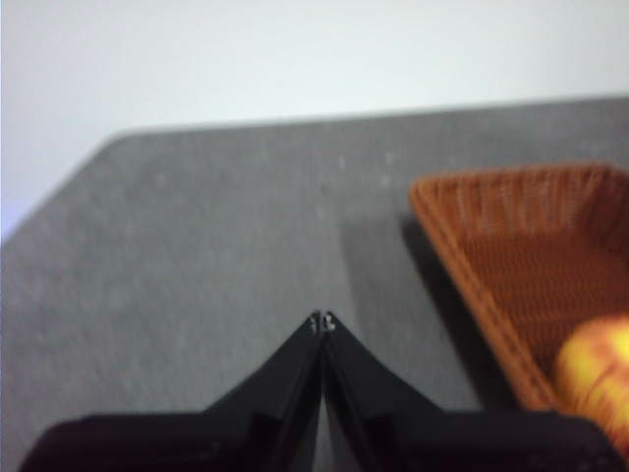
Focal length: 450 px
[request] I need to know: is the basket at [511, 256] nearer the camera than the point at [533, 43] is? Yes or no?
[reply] yes
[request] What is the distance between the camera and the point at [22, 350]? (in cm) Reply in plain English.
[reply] About 32.5cm from the camera.
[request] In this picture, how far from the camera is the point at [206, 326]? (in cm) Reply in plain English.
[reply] The depth is 33.6cm.
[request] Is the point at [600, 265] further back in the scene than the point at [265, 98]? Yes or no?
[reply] no
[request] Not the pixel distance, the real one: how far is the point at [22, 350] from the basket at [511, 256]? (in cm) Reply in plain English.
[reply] It's about 38.6cm.
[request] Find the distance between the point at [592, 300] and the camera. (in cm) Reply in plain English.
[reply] 32.5cm from the camera.
